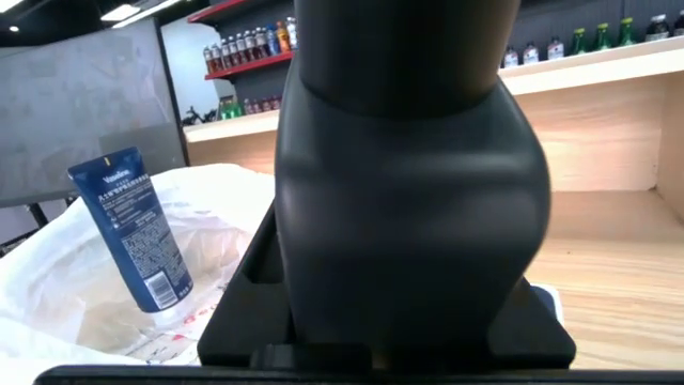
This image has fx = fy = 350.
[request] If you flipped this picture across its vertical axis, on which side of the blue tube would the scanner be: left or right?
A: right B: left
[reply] B
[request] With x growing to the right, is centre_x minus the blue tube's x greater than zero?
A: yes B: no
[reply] A
